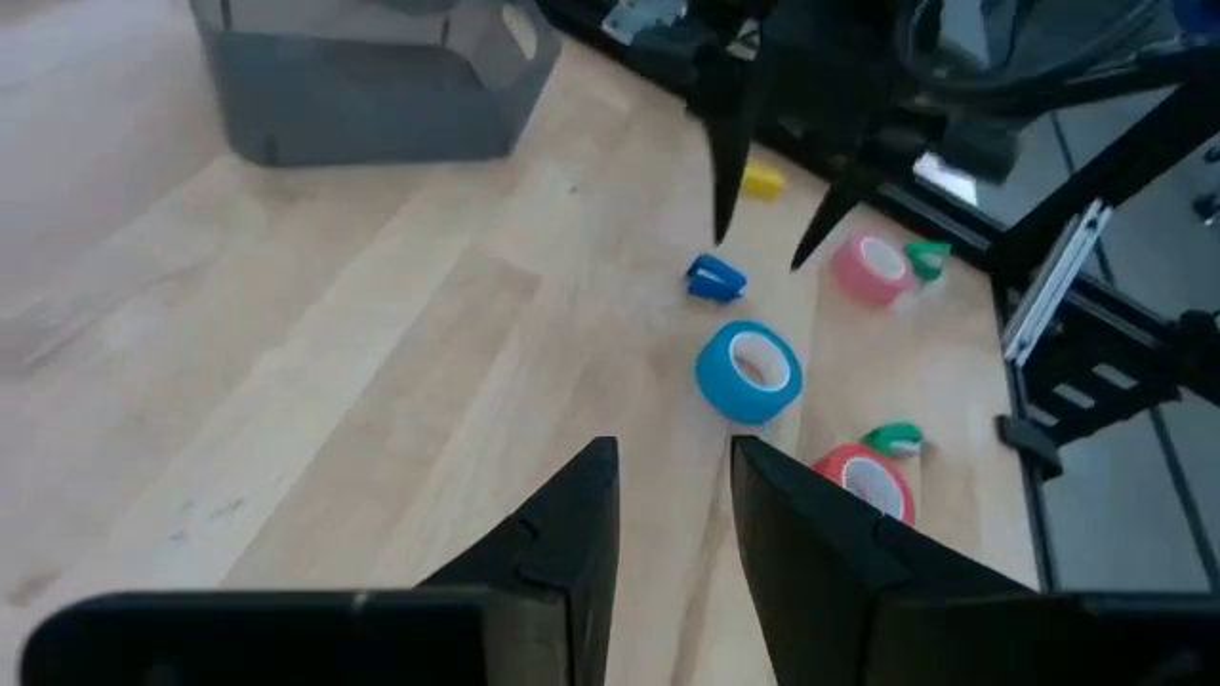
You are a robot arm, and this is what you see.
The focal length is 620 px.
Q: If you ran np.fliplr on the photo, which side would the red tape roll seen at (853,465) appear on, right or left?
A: left
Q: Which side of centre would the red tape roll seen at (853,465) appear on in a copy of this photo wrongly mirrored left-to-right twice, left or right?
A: right
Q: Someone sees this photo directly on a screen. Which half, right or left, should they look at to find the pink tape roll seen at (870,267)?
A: right
